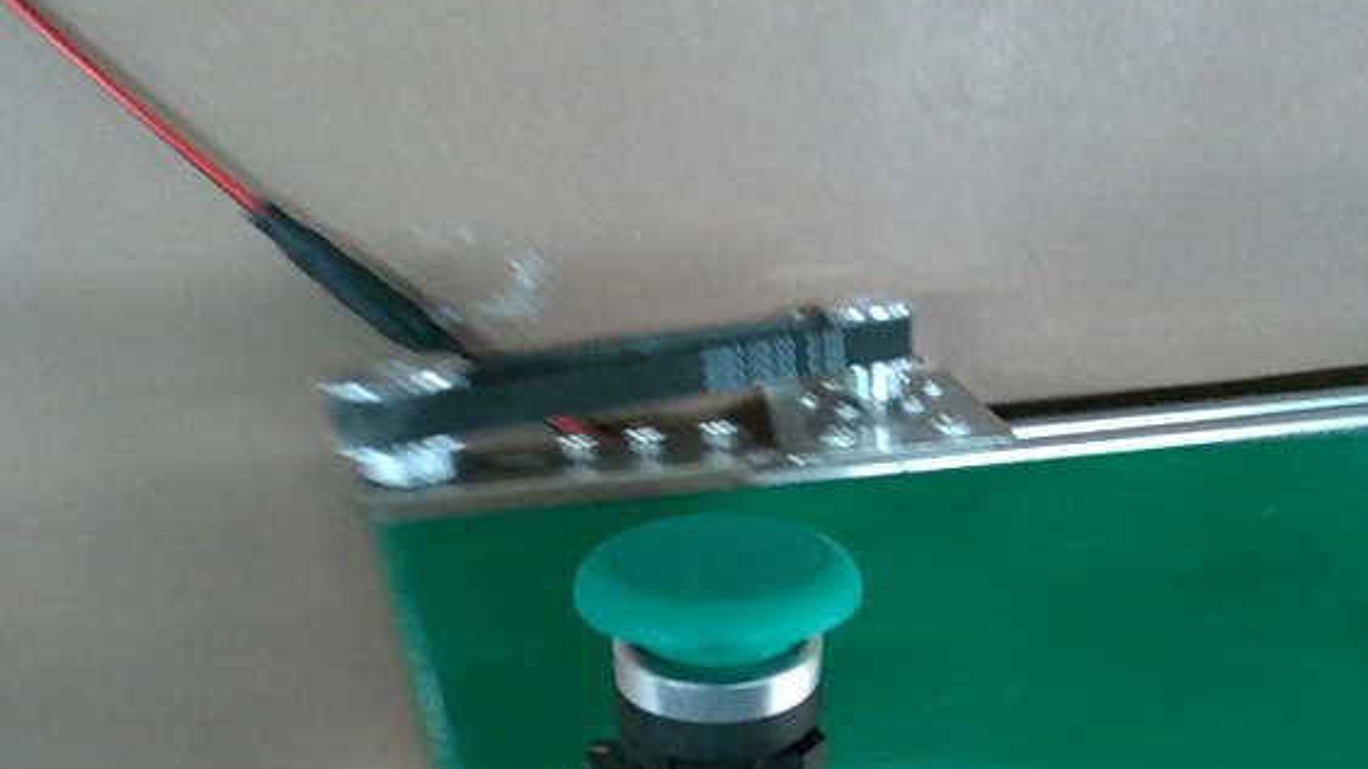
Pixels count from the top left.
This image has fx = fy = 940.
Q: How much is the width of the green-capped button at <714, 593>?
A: 3.9 centimeters
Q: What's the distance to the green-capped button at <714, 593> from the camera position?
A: 12.6 centimeters
